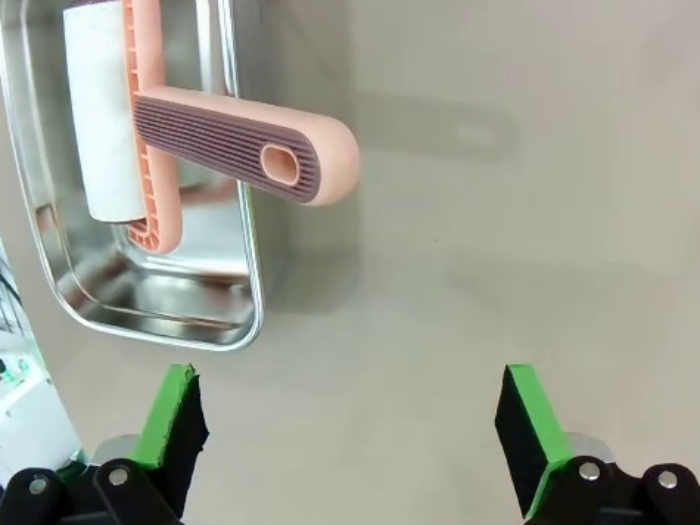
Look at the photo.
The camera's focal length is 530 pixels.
Seen from the camera, the surface at (444, 519) lies further off than the surface at (429, 366) by about 2.3 in.
In this image, the depth of the surface at (74, 280) is roughly 10.2 in.
The distance between the lens and the surface at (333, 260) is 10.5 in.
In this image, the depth of the surface at (479, 224) is roughly 9.4 in.
The distance from the camera to the surface at (108, 167) is 8.8 in.
